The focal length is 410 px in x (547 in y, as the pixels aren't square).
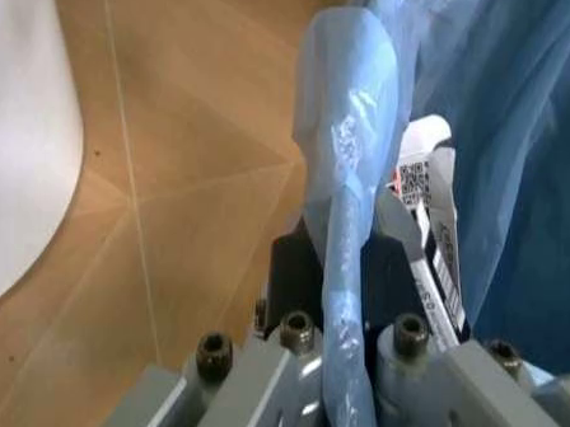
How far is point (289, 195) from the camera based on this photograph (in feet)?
1.742

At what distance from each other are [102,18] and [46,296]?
31.0cm

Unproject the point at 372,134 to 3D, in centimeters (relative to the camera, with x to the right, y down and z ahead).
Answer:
(2.3, -1.6, 10.9)

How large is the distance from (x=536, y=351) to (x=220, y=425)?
217 mm

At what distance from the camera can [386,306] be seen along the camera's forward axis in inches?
4.15

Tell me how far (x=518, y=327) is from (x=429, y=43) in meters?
0.136

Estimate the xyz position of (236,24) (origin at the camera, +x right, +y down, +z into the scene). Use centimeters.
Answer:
(-7.3, -21.3, 62.4)

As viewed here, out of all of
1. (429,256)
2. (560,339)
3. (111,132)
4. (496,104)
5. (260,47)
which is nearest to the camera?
(429,256)

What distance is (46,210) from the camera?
1.406 ft

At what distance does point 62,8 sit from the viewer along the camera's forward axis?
578mm

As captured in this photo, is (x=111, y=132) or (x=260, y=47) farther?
(x=260, y=47)

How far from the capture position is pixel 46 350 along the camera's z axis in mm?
413

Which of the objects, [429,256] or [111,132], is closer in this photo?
[429,256]

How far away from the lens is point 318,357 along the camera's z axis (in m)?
0.093

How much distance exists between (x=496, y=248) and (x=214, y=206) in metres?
0.356

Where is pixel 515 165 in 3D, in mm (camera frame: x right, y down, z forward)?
(111, -17, 194)

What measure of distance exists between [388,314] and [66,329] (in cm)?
41.2

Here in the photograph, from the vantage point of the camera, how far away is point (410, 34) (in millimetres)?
147

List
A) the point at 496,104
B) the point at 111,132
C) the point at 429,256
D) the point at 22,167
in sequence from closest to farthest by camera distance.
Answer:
the point at 429,256, the point at 496,104, the point at 22,167, the point at 111,132

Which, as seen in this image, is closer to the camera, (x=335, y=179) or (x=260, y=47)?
(x=335, y=179)

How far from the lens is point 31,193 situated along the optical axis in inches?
15.63

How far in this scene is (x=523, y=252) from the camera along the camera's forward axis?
0.710ft

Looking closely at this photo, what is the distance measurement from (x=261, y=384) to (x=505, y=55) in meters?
0.163
